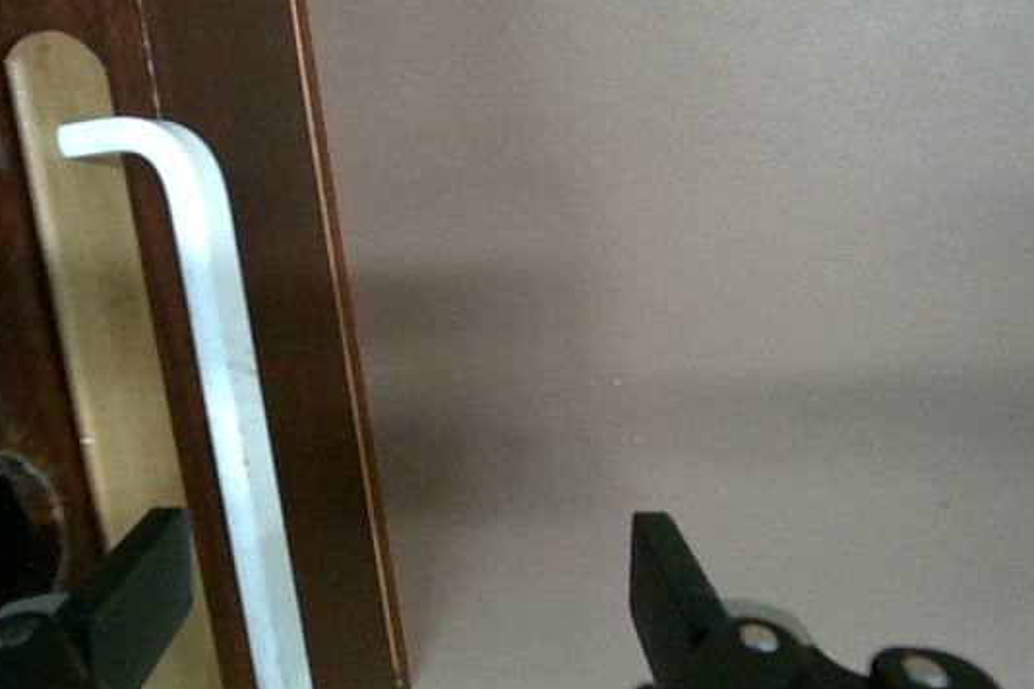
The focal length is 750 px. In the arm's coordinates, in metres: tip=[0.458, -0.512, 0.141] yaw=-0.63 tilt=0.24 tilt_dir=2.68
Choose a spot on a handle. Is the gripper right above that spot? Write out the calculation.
Handle: pixel (229, 378)
Spot straight below the gripper: (517, 373)
Offset right in the image ≈ -0.038 m
Offset up in the image ≈ 0.040 m
Image right, in the arm's axes = (cos(yaw), sin(yaw)) = (cos(-0.63), sin(-0.63)) = (0.808, -0.589)
Image up, in the arm's axes = (-sin(yaw), cos(yaw)) = (0.589, 0.808)
Move = offset right * image right + offset up * image up = -0.038 * (0.808, -0.589) + 0.040 * (0.589, 0.808) = (-0.007, 0.055) m
Goal = tip + move = (0.458, -0.512) + (-0.007, 0.055) = (0.451, -0.457) m
Length of the move = sqrt((-0.007)^2 + 0.055^2) = 0.055 m
Lined up (within 0.02 m)? 0.055 >= 0.02, so no
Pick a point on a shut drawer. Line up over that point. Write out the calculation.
Shut drawer: pixel (59, 378)
Spot straight below the gripper: (517, 373)
Offset right in the image ≈ -0.070 m
Offset up in the image ≈ 0.042 m
Image right, in the arm's axes = (cos(yaw), sin(yaw)) = (cos(-0.63), sin(-0.63)) = (0.808, -0.589)
Image up, in the arm's axes = (-sin(yaw), cos(yaw)) = (0.589, 0.808)
Move = offset right * image right + offset up * image up = -0.070 * (0.808, -0.589) + 0.042 * (0.589, 0.808) = (-0.032, 0.075) m
Goal = tip + move = (0.458, -0.512) + (-0.032, 0.075) = (0.426, -0.437) m
Length of the move = sqrt((-0.032)^2 + 0.075^2) = 0.082 m
Already lined up (within 0.02 m)? 0.082 >= 0.02, so no
